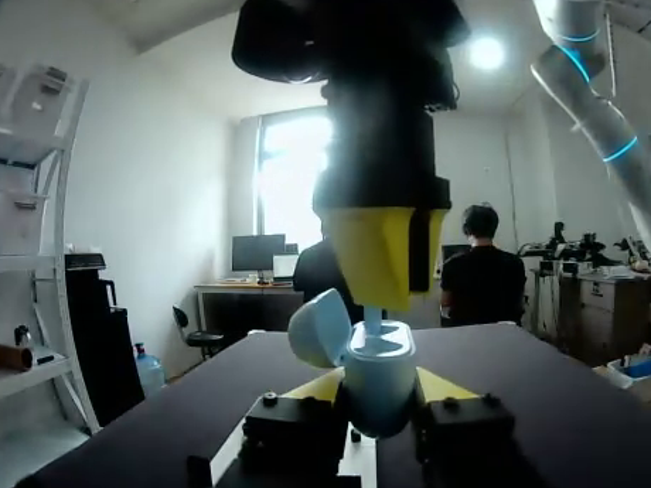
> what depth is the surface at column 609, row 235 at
Depth: 186.8 centimeters.
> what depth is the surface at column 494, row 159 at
Depth: 266.7 centimeters.
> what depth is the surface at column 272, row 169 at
Depth: 305.7 centimeters.
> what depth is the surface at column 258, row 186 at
Depth: 308.5 centimeters.
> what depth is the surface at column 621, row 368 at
Depth: 78.4 centimeters.
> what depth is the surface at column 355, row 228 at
Depth: 8.7 centimeters.
